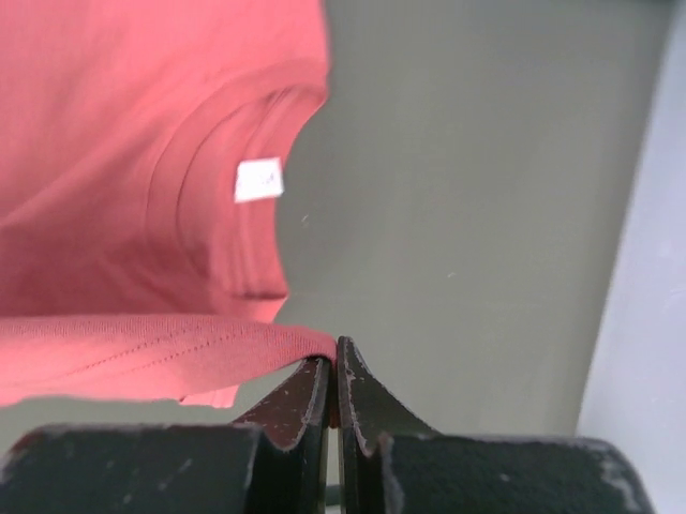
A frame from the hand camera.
The spot at pixel (398, 94) from the spot at pixel (295, 114), distance? (in centimetres)
=> 8.6
Quick one: depth of the spot at pixel (649, 79)? (in centimetres)
=> 40.3
I'd like the distance from the camera to the spot at pixel (160, 126). (in centimetres)
=> 27.4
